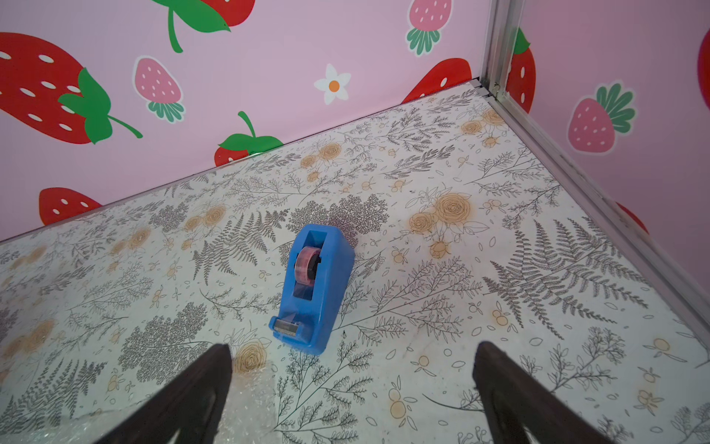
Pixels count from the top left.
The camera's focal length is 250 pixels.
- required jaw opening for the darker blue tape dispenser at 321,256: 65 mm
- the darker blue tape dispenser at 321,256 depth: 254 mm
